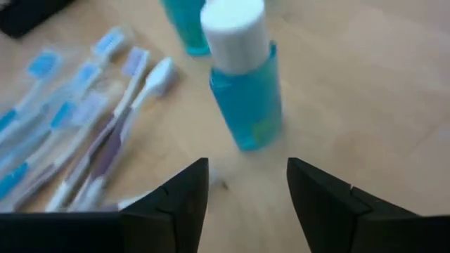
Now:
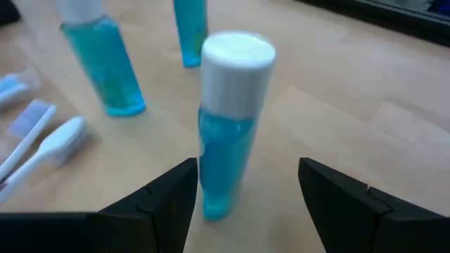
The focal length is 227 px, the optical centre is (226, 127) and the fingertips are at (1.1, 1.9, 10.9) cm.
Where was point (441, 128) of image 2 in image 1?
out of view
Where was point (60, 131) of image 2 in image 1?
[156, 71]
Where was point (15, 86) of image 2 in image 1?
[117, 37]
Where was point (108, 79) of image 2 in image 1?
[187, 22]
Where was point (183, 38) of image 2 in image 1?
out of view
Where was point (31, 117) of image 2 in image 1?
[134, 61]
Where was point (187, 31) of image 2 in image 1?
out of view
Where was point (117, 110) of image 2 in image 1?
[196, 47]
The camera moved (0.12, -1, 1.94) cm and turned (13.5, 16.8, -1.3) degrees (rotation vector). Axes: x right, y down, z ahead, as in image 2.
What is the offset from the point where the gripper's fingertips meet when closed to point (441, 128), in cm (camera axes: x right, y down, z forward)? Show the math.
Same point in image 1: out of view, so can't triangulate
Depth ≈ 16.2 cm
Right of the camera ≈ 15.5 cm
Down from the camera ≈ 0.0 cm
From the fingertips = (right, down, depth) - fingertips = (15.5, 0.0, 16.2) - (1.1, 1.9, 10.9) = (14.4, -1.9, 5.3) cm
Would closing now pinch that exact spot? no
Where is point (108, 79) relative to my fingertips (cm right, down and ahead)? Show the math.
Same point in image 1: (187, 22)
Lens distortion: small, but the parallax is too slight for a reliable depth
Depth ≈ 15.0 cm
Right of the camera = (x - centre x) × depth / focal length = (108 - 226) × 15.0 / 227 = -7.8 cm
Down from the camera = (y - centre y) × depth / focal length = (79 - 127) × 15.0 / 227 = -3.2 cm
From the fingertips = (right, down, depth) - fingertips = (-7.8, -3.2, 15.0) - (1.1, 1.9, 10.9) = (-8.9, -5.1, 4.1) cm
Would closing now pinch that exact spot? no
